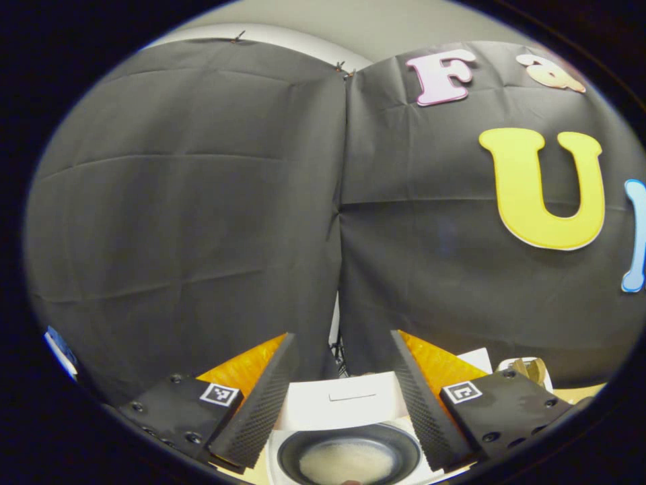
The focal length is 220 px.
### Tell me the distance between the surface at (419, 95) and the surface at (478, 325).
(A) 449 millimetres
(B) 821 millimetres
B

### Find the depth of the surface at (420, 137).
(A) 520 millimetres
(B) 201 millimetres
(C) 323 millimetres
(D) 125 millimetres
A

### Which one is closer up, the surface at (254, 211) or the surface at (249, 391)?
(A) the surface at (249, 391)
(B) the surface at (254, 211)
A

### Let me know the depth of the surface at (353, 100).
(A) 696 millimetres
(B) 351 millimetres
A

